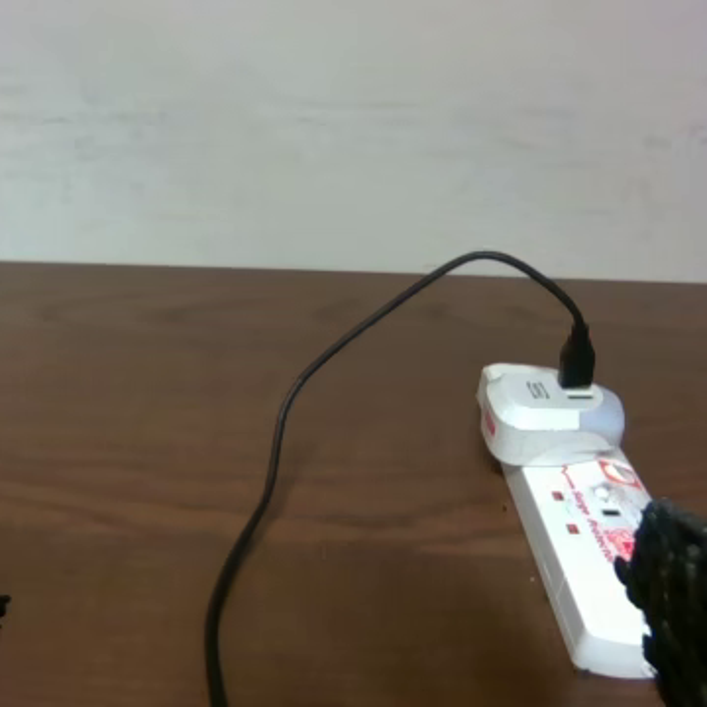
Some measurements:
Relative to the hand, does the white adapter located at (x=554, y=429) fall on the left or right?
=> right
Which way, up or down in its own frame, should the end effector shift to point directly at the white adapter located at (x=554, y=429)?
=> down
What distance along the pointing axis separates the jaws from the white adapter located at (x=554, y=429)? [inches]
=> ~8.1 inches
